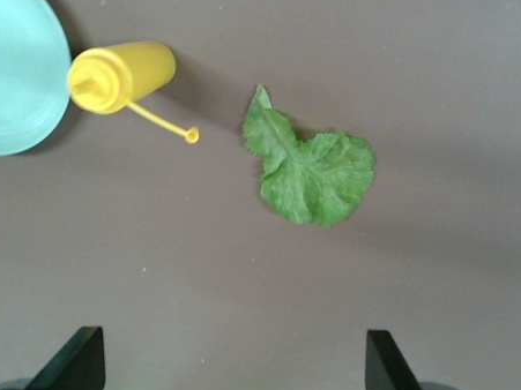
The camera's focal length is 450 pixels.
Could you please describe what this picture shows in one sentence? A green leaf, a yellow squeeze bottle with an attached cap and part of a turquoise round dish lie on a plain grey-brown surface, with two dark gripper fingers at the bottom edge.
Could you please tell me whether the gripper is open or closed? The gripper is open, with its two fingers well apart.
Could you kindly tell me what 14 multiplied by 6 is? 14 multiplied by 6 is 84.
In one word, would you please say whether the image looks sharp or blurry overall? Sharp
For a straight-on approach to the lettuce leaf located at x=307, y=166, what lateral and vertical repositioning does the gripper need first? Right: 5.5cm / up: 3.5cm
